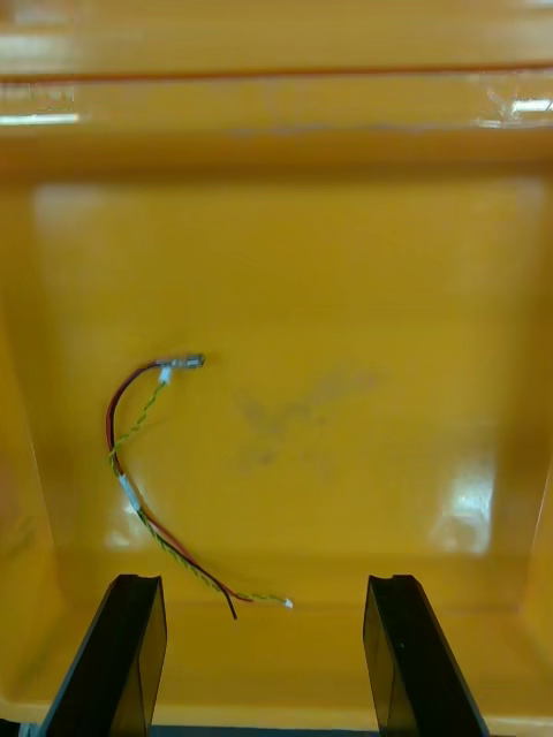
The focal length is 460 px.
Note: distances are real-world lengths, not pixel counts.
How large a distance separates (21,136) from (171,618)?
0.281 metres

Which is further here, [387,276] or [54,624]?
[54,624]

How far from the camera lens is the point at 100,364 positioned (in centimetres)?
24.6

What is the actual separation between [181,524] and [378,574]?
128mm

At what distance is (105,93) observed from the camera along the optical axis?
0.480 feet

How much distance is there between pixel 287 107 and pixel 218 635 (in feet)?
0.952

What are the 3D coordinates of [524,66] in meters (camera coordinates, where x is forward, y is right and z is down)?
(0.139, 0.080, -0.094)

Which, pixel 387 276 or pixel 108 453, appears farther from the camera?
pixel 108 453

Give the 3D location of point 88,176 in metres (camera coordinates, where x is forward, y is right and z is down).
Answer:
(0.214, -0.085, -0.091)

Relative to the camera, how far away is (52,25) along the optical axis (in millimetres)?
141

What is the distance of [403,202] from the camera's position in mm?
214

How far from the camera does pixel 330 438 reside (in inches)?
10.08

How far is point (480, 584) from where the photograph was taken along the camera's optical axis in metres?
0.288

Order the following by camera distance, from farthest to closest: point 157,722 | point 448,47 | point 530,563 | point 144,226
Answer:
point 530,563 > point 157,722 > point 144,226 > point 448,47

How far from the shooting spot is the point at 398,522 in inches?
10.78

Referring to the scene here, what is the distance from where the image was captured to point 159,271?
22.8 cm

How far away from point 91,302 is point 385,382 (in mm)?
160

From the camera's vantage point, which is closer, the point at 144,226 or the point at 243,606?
the point at 144,226

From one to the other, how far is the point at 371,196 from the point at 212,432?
148 mm

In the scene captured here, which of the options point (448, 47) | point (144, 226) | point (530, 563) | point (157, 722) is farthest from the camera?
point (530, 563)

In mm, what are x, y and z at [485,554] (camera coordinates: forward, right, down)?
(280, 136, 116)

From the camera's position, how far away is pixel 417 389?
0.245m

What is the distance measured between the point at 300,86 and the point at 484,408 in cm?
18.7
